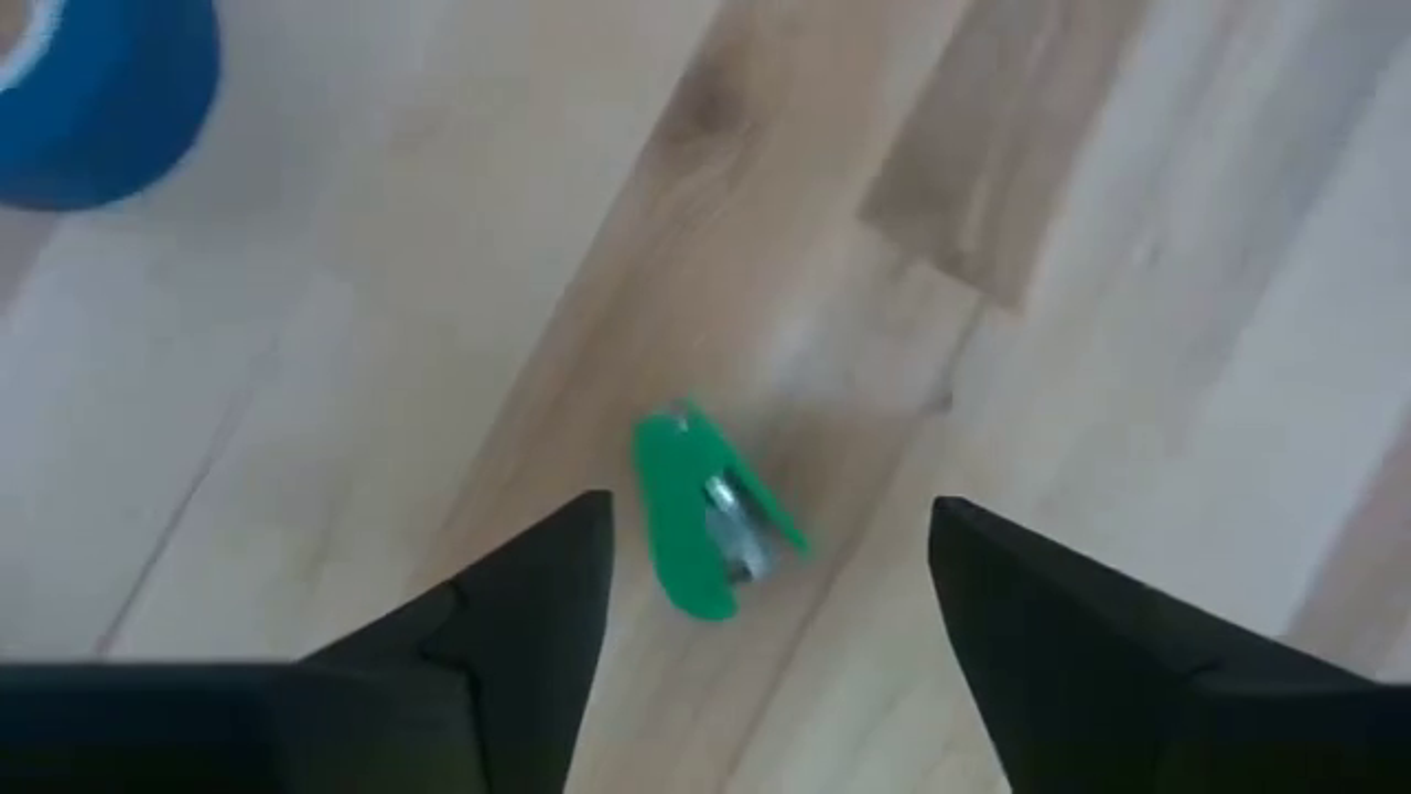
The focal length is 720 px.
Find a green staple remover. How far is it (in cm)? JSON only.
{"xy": [706, 519], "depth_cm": 13.9}
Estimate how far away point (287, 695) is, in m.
0.04
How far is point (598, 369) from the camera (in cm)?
14.4
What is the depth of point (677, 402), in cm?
14.6
